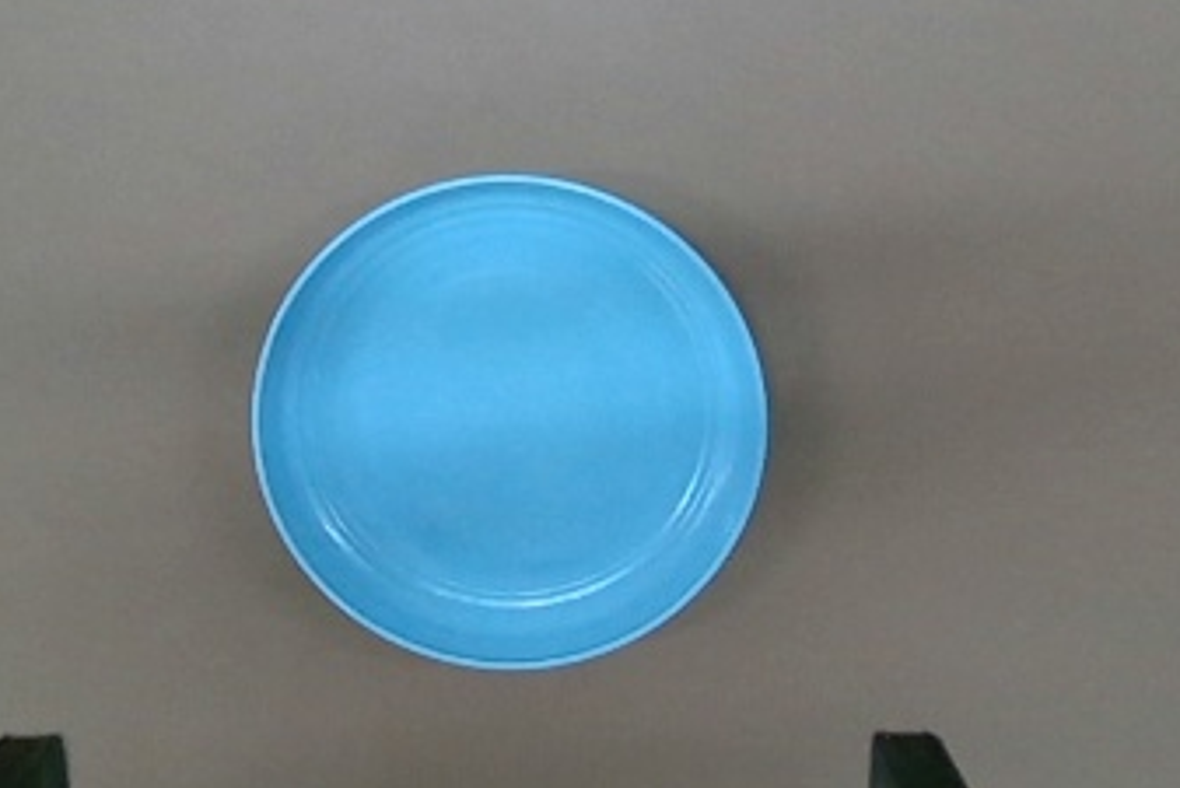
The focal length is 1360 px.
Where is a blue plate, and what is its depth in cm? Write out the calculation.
Location: (505, 390)
Edges: (253, 422), (765, 422)
Apparent size = 765 − 253 = 512 px
Physical size ≈ 19.7 cm
Distance from the camera = focal length × physical size ÷ apparent size = 1360 × 19.7 ÷ 512 = 52.3 cm
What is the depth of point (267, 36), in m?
0.520
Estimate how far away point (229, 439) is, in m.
0.547
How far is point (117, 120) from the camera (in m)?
0.526
